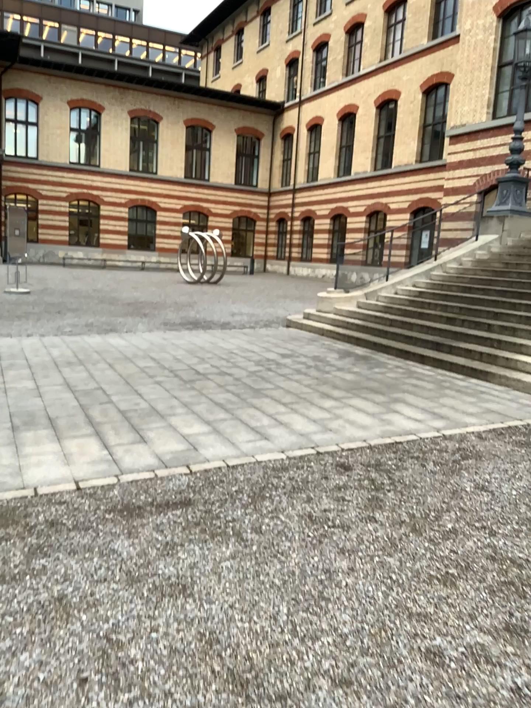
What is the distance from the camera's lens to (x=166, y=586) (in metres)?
2.62

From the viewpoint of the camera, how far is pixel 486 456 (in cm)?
443

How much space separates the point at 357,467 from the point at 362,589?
1.57 meters

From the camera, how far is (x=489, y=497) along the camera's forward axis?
367cm

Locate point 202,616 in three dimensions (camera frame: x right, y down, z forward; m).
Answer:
(-0.25, 1.10, 2.41)

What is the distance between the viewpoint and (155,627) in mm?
2326

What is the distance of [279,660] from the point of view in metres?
2.16

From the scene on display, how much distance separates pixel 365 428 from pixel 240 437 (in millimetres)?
1080

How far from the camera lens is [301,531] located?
10.5 ft

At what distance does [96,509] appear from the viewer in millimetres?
3400

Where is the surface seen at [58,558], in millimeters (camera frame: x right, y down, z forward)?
(-990, 1019, 2840)

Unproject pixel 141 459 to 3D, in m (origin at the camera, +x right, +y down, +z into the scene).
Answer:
(-0.86, 0.79, 4.13)

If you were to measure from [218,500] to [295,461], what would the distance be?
858 millimetres

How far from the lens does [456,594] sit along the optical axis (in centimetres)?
263

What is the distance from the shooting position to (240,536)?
3111 mm

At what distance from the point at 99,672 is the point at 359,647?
957 millimetres
